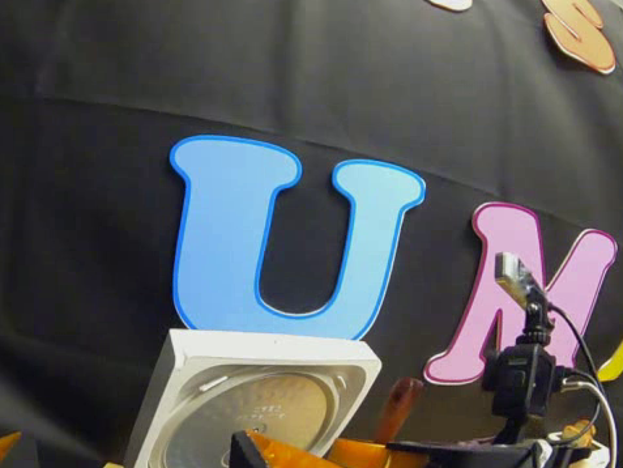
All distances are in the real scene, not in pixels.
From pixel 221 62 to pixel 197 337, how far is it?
0.40 meters

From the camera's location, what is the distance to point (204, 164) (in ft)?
1.64

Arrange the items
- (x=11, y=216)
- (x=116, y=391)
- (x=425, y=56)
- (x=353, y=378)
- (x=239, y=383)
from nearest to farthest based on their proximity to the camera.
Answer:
1. (x=239, y=383)
2. (x=353, y=378)
3. (x=11, y=216)
4. (x=116, y=391)
5. (x=425, y=56)

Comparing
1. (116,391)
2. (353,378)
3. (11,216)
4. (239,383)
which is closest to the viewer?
(239,383)

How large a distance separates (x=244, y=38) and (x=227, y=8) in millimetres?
64

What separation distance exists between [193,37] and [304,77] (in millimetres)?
162

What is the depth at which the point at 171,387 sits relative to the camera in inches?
11.30

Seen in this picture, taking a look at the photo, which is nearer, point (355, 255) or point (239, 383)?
point (239, 383)

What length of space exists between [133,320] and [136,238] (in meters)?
0.13

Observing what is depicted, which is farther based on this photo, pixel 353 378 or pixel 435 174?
pixel 435 174

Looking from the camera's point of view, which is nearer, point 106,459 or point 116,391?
point 116,391

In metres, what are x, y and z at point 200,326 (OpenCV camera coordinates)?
(-0.138, 0.135, 0.512)

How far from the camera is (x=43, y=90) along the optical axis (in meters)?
0.46

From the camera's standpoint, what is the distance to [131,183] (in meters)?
0.49

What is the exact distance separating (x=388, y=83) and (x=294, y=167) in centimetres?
20.3

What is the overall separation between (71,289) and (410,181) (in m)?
0.49

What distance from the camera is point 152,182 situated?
1.615ft

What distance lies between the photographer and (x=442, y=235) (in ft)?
1.86

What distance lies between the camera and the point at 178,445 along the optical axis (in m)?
0.32

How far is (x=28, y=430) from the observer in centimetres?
49.7

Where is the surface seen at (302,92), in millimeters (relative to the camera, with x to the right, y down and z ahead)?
(0, -208, 528)

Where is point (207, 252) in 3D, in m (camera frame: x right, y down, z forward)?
(-0.130, 0.027, 0.508)

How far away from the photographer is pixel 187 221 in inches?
19.72
